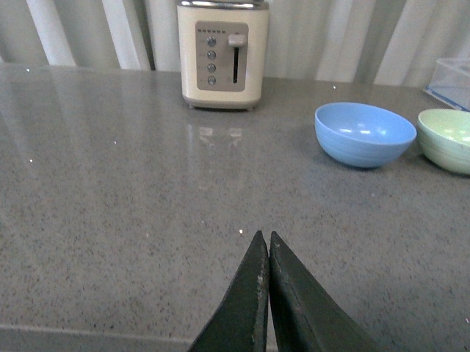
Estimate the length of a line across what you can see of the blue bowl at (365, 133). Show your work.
Actual size ≈ 12.0 cm
Edge pixels: (315, 128), (412, 144)
Size in pixels = √((412 − 315)² + (144 − 128)²) = 98 px
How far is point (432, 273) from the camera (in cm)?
26.2
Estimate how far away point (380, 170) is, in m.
0.401
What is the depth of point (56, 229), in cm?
28.6
